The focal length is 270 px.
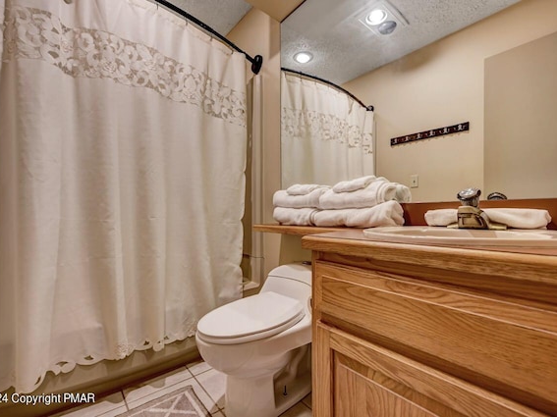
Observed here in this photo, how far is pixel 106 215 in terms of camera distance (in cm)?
119

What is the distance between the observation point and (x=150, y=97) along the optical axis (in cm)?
130

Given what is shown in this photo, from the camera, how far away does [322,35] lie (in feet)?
4.61

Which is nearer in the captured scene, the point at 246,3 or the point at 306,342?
the point at 306,342

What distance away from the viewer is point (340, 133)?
141 centimetres

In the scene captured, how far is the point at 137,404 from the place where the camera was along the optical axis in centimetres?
120

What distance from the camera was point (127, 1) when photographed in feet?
4.09

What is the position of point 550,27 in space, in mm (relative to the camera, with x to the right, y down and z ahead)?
(828, -550, 796)

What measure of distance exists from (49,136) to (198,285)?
3.02 ft

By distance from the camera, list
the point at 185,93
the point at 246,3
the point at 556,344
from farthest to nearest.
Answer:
the point at 246,3, the point at 185,93, the point at 556,344

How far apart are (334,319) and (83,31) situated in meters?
1.47

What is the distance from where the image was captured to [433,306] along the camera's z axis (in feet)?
1.50

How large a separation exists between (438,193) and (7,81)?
65.3 inches

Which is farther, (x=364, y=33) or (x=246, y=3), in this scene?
(x=246, y=3)

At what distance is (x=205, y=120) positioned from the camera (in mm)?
1510

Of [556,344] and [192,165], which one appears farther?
[192,165]

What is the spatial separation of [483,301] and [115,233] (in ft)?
4.25

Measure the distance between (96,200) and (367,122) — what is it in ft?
4.13

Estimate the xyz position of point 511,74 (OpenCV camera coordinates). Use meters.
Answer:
(0.76, -0.44, 0.86)

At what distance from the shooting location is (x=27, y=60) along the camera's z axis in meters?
1.02

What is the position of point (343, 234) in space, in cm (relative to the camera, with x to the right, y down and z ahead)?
(18, 7, 73)

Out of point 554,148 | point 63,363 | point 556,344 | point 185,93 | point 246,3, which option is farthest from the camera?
point 246,3

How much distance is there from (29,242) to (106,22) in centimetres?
96
